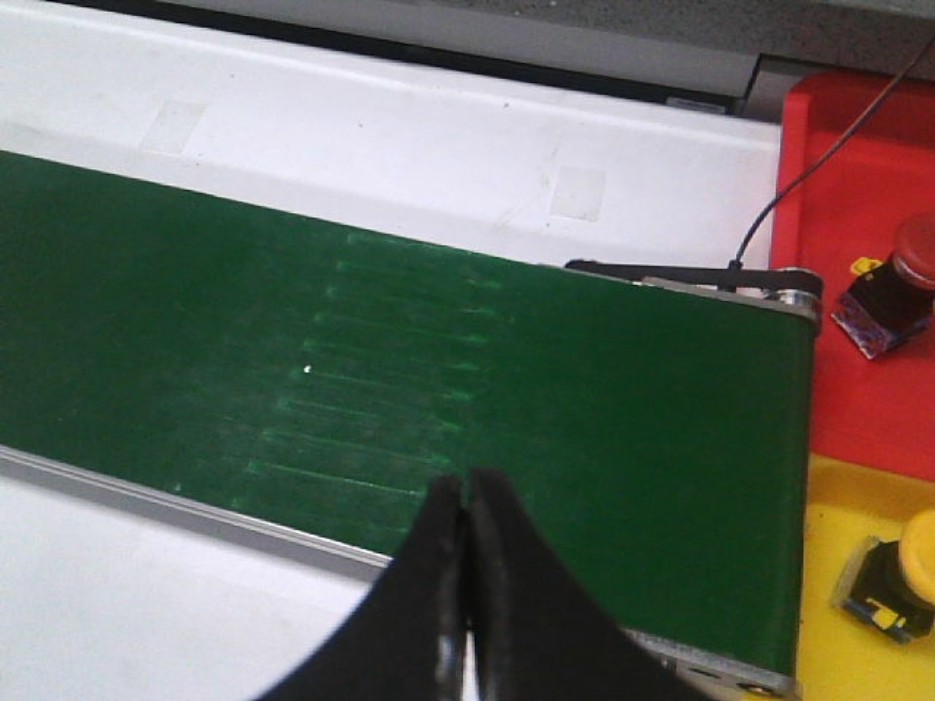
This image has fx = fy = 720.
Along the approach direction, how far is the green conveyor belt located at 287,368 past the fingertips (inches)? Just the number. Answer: 8
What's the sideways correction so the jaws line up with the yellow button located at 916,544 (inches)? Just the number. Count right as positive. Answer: 6
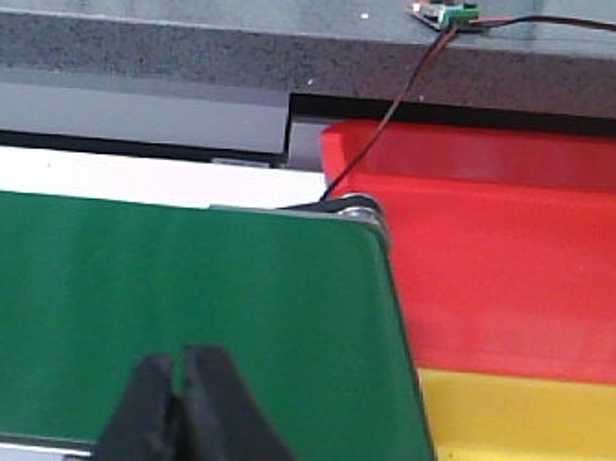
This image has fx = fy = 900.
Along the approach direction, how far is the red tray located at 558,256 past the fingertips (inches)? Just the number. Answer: 14
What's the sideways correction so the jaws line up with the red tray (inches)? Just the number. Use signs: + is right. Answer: 8
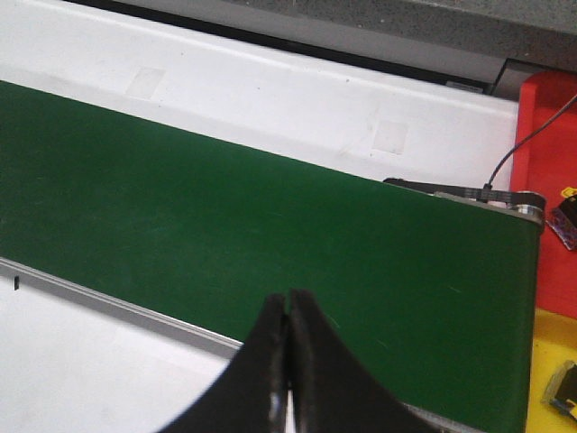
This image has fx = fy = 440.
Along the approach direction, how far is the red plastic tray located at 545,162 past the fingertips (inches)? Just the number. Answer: 12
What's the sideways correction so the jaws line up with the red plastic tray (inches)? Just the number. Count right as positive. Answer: 9
